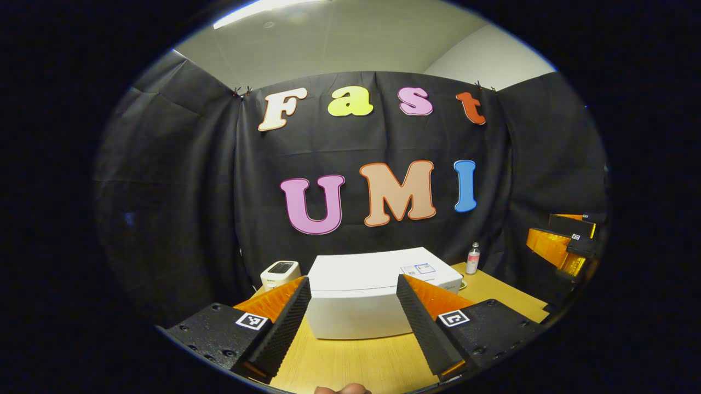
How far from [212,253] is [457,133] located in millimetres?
1367

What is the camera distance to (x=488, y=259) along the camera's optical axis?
726mm

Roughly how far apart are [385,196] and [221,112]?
97.4 centimetres

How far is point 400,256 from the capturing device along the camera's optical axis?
0.50 metres

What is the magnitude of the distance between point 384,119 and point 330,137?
0.28 metres

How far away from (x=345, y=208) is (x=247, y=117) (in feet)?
2.50

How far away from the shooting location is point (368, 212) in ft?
2.49

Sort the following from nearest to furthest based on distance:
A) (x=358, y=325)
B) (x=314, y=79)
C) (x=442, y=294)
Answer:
(x=442, y=294) < (x=358, y=325) < (x=314, y=79)

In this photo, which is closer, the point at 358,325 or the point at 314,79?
the point at 358,325

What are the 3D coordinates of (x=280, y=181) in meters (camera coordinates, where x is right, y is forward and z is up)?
(-0.319, 0.748, 0.093)

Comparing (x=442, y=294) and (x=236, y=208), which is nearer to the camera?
(x=442, y=294)

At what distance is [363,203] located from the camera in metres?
0.76

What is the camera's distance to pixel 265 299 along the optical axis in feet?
0.31

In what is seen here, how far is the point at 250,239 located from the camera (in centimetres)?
73.4

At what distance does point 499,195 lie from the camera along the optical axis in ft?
2.29

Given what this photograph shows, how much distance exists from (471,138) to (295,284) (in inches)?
41.15

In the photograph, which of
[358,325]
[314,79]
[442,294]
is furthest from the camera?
[314,79]

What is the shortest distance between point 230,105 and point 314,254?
1021 mm

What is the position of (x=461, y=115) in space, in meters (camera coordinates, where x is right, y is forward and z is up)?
(0.639, 0.750, 0.557)

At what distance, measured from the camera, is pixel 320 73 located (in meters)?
0.81

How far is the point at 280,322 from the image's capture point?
0.07 m

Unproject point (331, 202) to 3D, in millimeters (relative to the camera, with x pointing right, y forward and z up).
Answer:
(-86, 752, -11)
